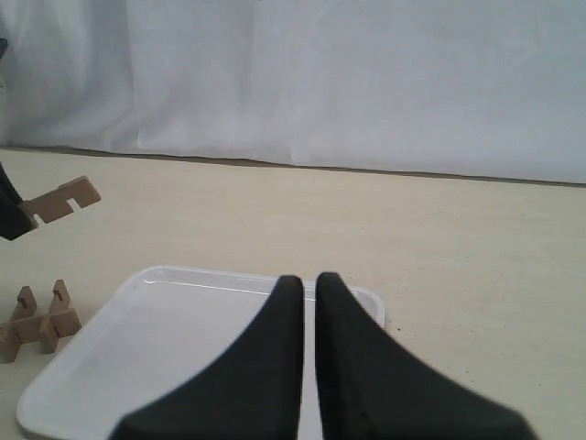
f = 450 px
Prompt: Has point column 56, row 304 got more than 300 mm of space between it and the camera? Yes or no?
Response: yes

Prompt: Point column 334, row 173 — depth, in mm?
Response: 698 mm

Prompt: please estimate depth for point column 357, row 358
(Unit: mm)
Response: 74 mm

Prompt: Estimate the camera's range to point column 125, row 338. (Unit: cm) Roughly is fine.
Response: 39 cm

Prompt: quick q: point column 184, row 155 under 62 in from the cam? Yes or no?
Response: yes

